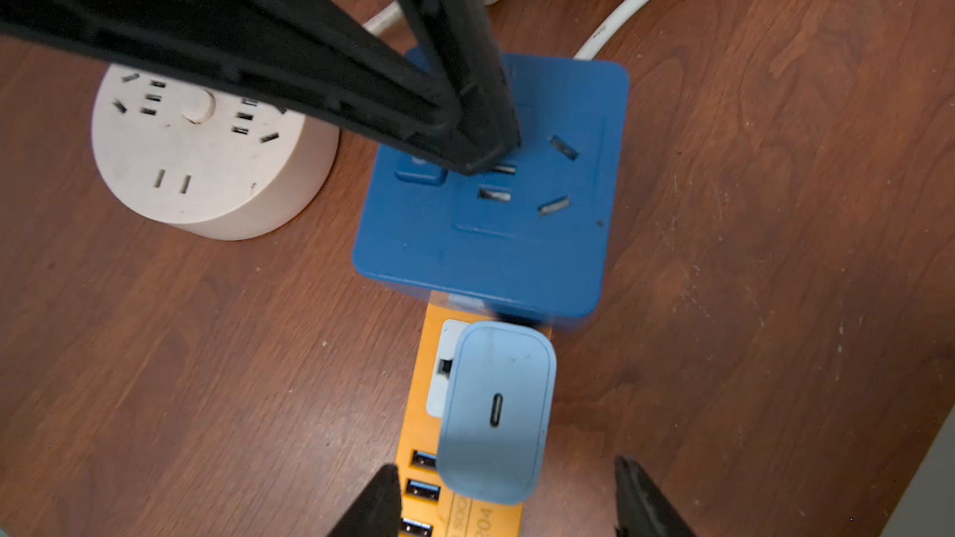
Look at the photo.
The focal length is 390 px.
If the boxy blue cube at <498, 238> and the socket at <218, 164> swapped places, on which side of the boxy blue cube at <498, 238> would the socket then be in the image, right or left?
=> right
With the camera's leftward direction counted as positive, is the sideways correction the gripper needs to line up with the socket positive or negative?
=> positive
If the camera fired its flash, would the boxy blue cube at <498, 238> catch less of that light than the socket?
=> no
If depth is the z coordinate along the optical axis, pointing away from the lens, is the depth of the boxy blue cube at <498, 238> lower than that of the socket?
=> yes
